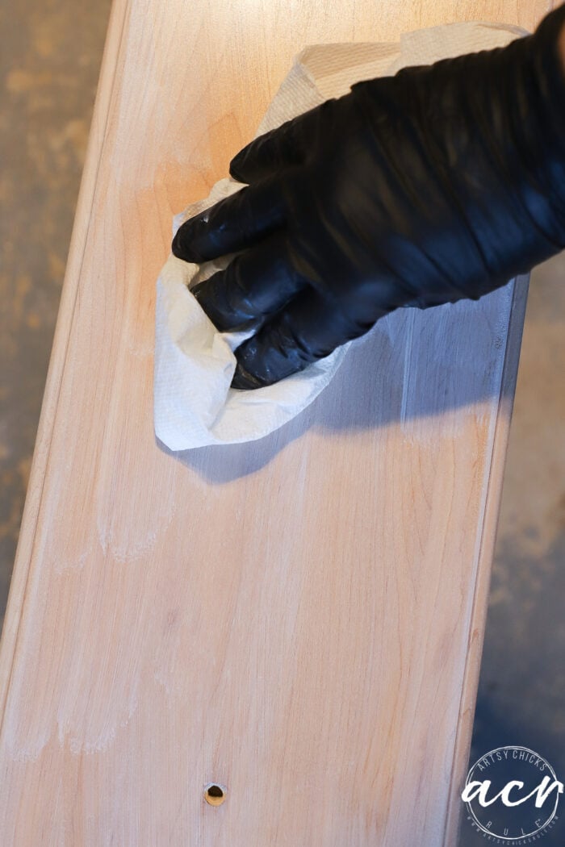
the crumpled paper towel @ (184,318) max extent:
0.200 metres
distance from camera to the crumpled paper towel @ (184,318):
0.461 metres
